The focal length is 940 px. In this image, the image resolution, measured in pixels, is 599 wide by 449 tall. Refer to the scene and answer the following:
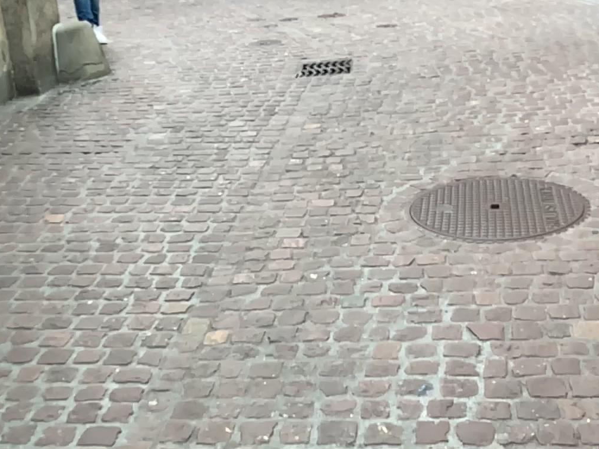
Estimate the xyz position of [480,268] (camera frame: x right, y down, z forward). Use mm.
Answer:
(628, 150, 3299)

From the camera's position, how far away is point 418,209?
3893 millimetres

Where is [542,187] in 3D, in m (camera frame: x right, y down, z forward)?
(1.02, -0.15, 3.97)

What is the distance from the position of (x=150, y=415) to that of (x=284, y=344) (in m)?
0.49

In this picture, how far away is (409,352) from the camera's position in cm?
281

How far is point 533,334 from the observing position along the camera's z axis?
9.26ft

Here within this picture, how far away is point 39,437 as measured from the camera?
2598 millimetres

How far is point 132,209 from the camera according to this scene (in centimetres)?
418

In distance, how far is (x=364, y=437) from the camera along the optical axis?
8.02 feet

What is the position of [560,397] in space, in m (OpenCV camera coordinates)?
(0.68, 0.45, 2.50)

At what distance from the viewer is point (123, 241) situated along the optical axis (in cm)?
385

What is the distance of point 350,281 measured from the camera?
3.32 metres

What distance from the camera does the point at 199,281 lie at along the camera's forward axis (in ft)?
11.3
